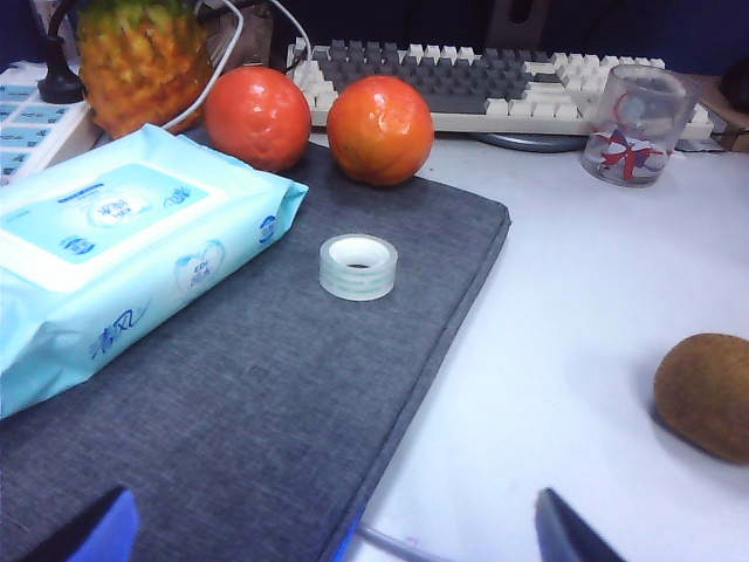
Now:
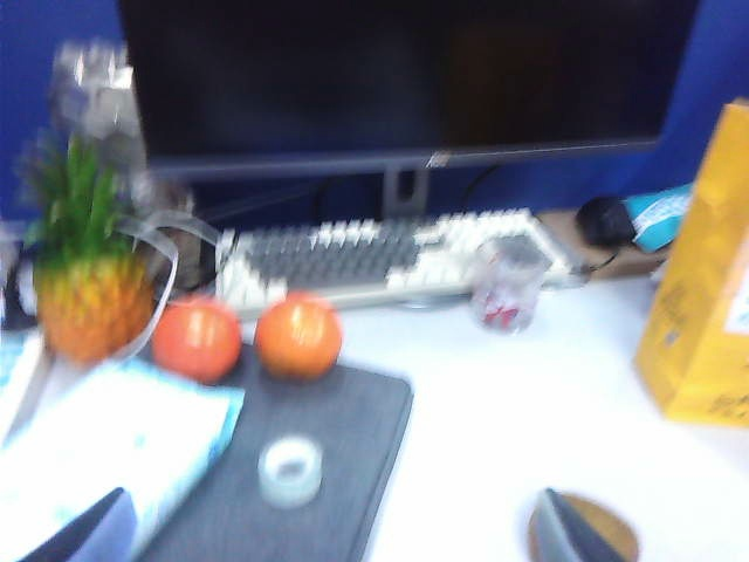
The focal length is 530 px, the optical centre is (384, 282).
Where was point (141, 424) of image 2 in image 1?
[183, 178]
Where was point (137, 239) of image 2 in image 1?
[200, 2]
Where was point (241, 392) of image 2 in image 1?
[304, 186]
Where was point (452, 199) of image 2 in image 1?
[570, 39]
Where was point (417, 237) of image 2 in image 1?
[529, 64]
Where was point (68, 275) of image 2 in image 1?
[116, 8]
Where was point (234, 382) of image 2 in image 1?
[296, 177]
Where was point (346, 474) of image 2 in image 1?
[425, 283]
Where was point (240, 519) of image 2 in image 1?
[293, 304]
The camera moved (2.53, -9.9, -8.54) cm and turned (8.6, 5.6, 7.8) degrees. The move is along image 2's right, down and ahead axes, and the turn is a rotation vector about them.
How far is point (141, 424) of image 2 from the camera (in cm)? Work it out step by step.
Same point in image 1: (183, 178)
Lens distortion: small
Without the rotation = (183, 178) rotated by (-8.6, -5.6, -7.8) degrees = (117, 288)
Shift in y = 288 − 424 = -136 px
Pixels from centre = 288 − 282 = 6 px
Depth = (focal length × move down − pixels from centre × move ahead) ÷ shift = (530 × (-9.9) − 6 × (-8.54)) ÷ (-136) = (-5247 − (-51.24)) ÷ (-136) = -5195.76 ÷ (-136) = 38.2 cm
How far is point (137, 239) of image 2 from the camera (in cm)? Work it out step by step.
Same point in image 1: (200, 2)
Lens distortion: small
Without the rotation = (200, 2) rotated by (-8.6, -5.6, -7.8) degrees = (123, 117)
Shift in y = 117 − 239 = -122 px
Pixels from centre = 117 − 282 = -165 px
Depth = (focal length × move down − pixels from centre × move ahead) ÷ shift = (530 × (-9.9) − (-165) × (-8.54)) ÷ (-122) = (-5247 − 1409.1) ÷ (-122) = -6656.1 ÷ (-122) = 54.6 cm
